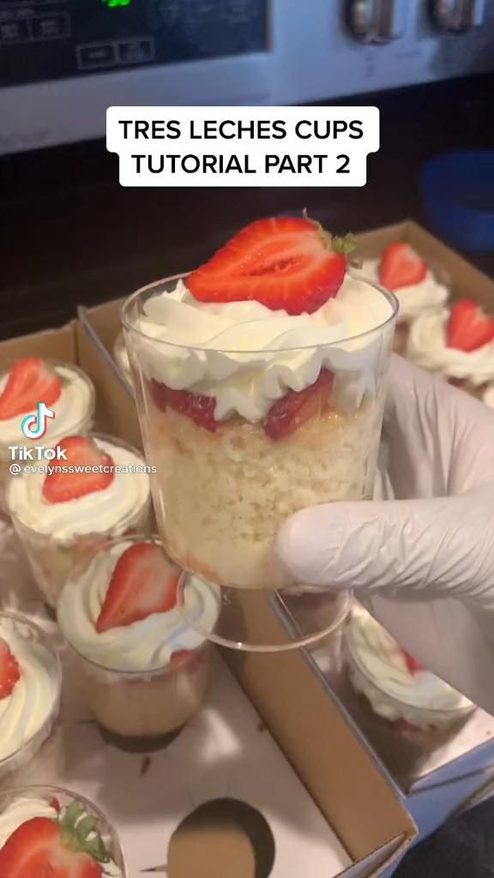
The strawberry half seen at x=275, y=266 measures 1.0 in across.
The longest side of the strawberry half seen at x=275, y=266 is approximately 1.8 in.
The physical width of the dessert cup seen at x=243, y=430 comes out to 2.9 in.
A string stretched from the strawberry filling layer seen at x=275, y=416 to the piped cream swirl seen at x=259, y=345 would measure 0.8 in.
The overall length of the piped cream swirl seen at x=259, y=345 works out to 2.7 in.
